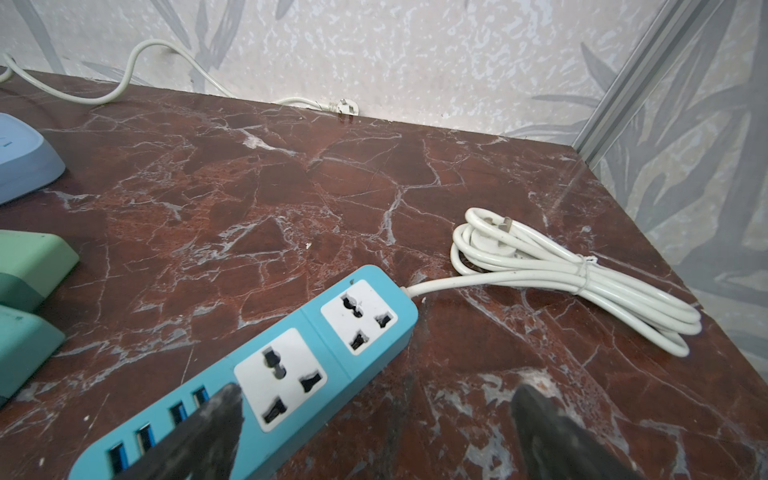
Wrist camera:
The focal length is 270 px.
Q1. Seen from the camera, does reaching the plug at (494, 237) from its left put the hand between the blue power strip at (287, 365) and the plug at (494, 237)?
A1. yes

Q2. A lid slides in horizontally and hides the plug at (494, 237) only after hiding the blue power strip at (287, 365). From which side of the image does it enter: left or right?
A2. left

